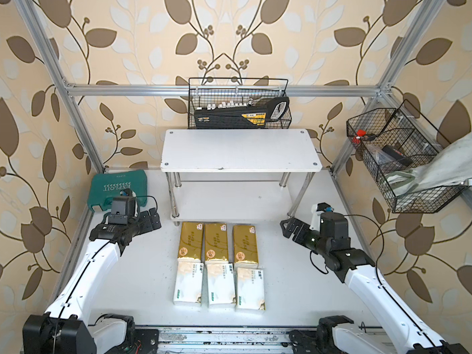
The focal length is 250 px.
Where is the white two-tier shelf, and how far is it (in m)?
(258, 174), 1.228 m
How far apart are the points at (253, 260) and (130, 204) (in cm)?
47.0
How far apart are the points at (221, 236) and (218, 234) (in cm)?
1.3
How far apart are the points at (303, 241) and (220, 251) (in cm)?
28.3
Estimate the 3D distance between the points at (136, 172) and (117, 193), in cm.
13.9
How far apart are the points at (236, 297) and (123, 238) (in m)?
0.44
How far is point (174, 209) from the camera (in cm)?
93.9
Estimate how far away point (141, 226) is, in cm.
73.1
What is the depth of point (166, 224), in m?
1.04
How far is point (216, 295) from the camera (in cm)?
79.8
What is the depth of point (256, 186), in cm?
107.6
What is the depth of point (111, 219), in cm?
62.9
